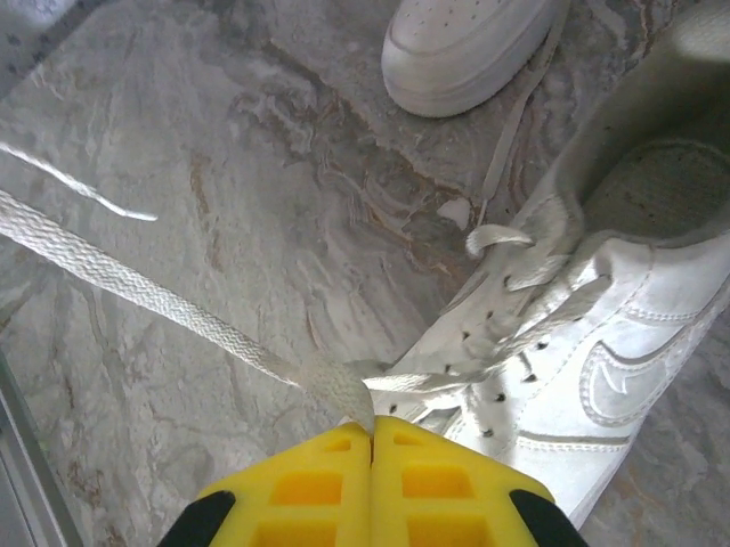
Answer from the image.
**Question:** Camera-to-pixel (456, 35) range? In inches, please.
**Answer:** 10.1 inches

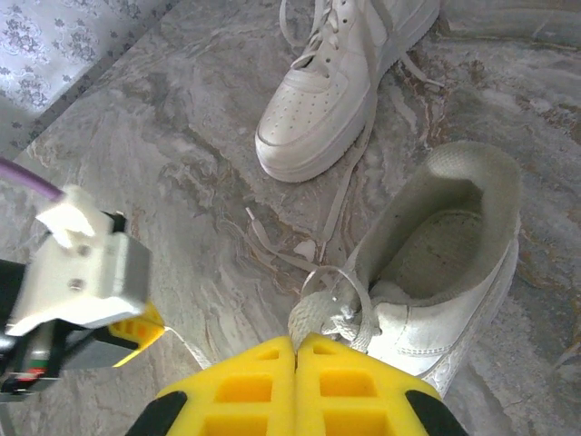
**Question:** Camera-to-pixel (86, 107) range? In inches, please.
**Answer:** 22.4 inches

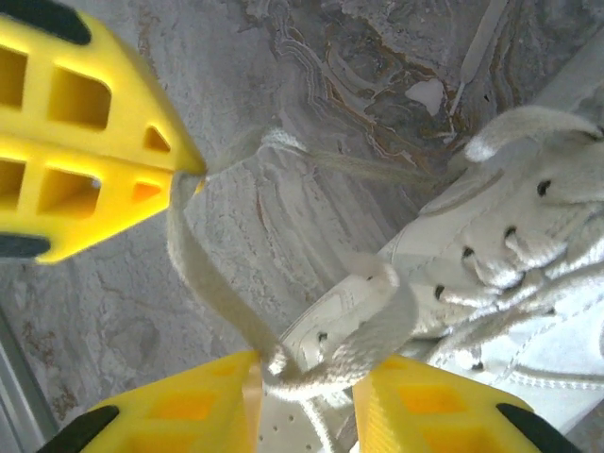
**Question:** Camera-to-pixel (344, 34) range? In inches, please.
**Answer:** 8.8 inches

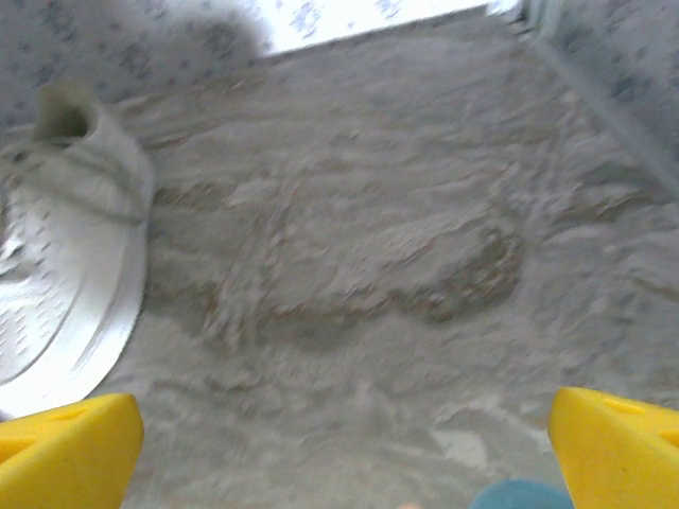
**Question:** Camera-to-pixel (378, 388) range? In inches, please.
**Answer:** 11.1 inches

